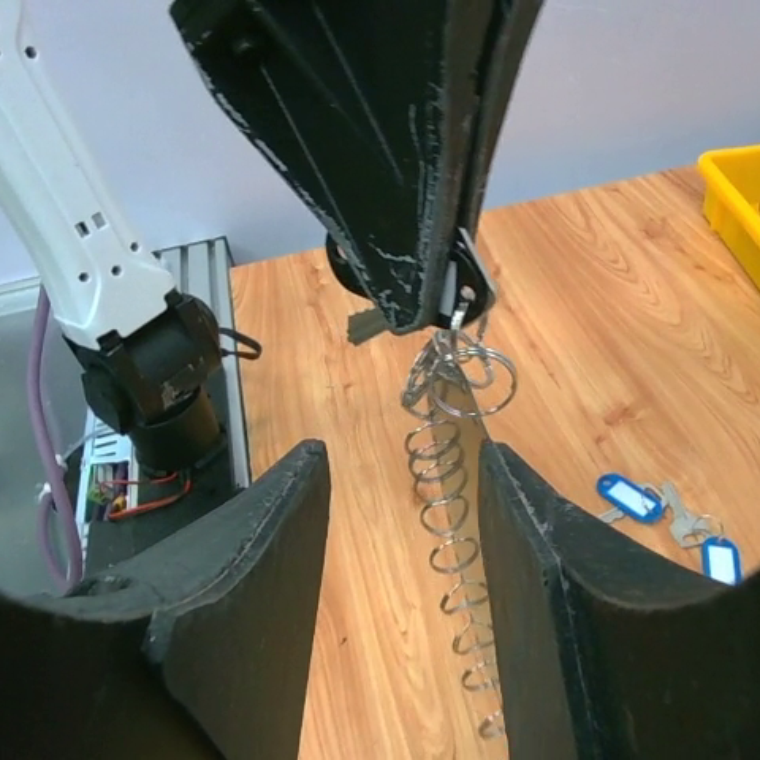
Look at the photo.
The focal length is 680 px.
Would shifting the gripper to the left, as the camera sees it, shrink its sideways misalignment with the key at (635, 502)? No.
Should a hand pushing the key at (635, 502) toward the gripper rest on its right side, camera's view? Yes.
